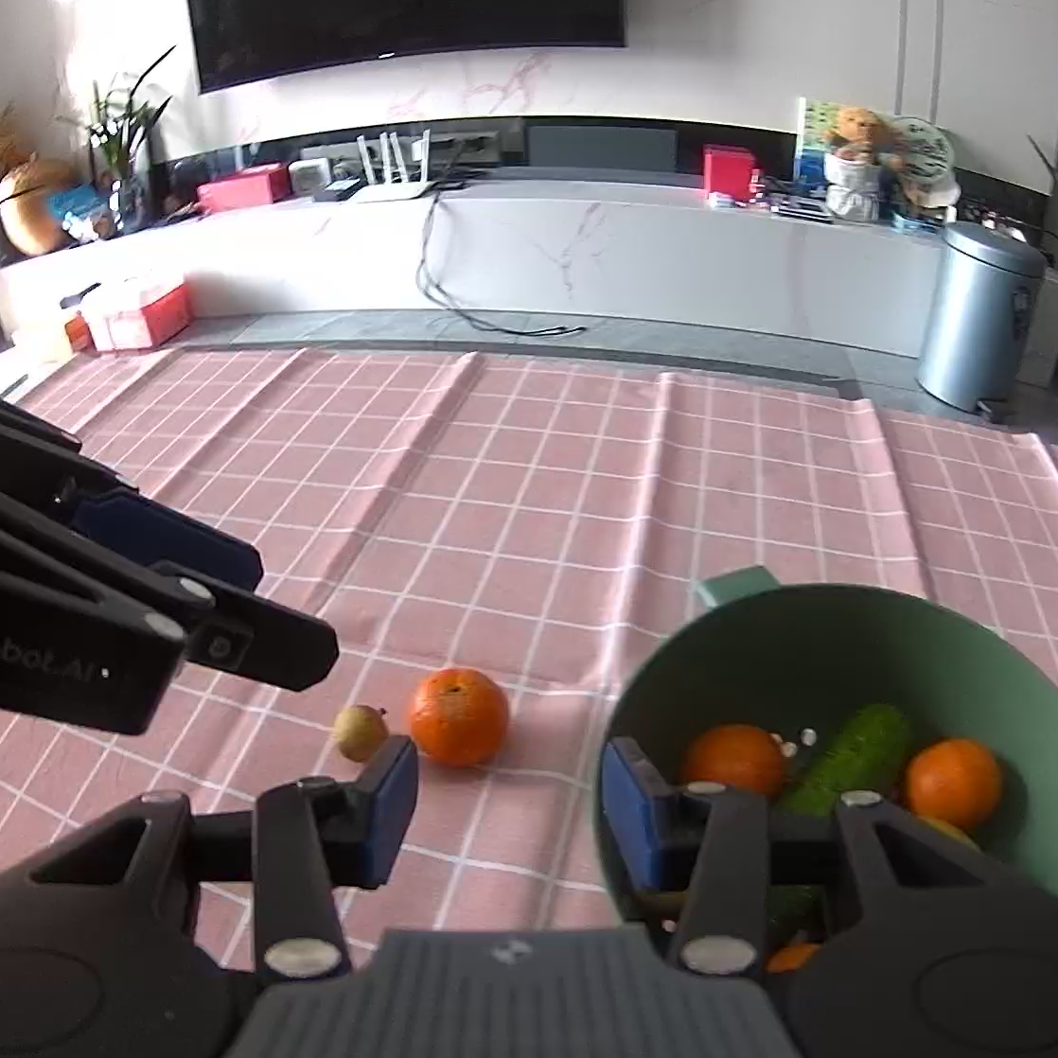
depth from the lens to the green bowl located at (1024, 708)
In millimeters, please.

229

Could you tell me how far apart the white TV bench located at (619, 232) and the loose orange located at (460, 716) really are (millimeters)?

1562

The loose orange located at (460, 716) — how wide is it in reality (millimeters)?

44

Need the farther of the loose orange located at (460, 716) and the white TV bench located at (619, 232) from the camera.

white TV bench

